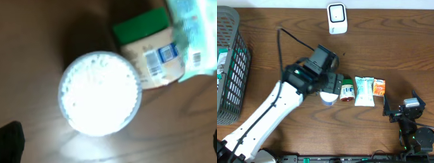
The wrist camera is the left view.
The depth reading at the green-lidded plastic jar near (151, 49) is 8.6 inches.
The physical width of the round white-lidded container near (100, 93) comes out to 3.0 inches.
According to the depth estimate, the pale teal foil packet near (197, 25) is 10.6 inches from the camera.
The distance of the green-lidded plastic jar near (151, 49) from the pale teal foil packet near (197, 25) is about 3.6 inches.
